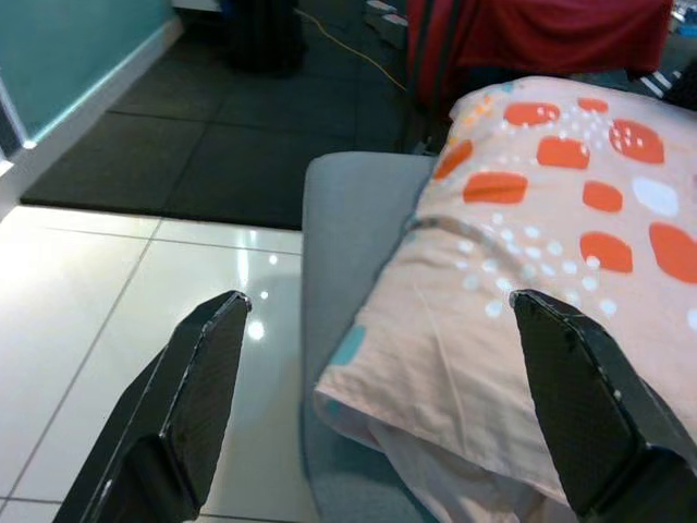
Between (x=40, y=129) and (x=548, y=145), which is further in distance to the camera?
(x=40, y=129)

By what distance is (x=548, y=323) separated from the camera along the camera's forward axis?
0.096 metres

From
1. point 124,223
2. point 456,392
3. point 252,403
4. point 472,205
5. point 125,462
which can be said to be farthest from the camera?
point 124,223

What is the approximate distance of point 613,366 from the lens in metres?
0.079

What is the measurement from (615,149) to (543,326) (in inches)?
19.07

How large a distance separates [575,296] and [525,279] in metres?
0.039

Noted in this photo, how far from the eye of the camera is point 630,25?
128.9 cm

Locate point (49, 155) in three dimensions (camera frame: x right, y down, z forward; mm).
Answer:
(-850, -297, 1263)

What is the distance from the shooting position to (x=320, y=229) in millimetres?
609

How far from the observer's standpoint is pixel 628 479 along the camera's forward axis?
0.229ft

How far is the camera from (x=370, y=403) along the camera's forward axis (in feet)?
1.077

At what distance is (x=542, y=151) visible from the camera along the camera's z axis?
481 mm

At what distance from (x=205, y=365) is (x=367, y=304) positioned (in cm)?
31.9

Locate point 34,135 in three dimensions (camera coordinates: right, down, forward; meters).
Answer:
(-0.853, -0.337, 1.207)

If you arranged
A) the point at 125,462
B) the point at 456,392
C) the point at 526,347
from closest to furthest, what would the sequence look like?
1. the point at 125,462
2. the point at 526,347
3. the point at 456,392

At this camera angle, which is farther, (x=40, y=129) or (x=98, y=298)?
(x=40, y=129)

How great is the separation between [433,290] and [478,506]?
0.166 meters

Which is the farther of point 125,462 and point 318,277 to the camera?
point 318,277

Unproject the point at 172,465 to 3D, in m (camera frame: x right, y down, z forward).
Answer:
(-0.028, 0.033, 0.072)

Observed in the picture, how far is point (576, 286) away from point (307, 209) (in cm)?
40.5

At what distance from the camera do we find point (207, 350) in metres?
0.085

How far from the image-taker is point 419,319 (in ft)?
1.156

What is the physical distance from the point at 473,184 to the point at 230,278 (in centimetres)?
72.9
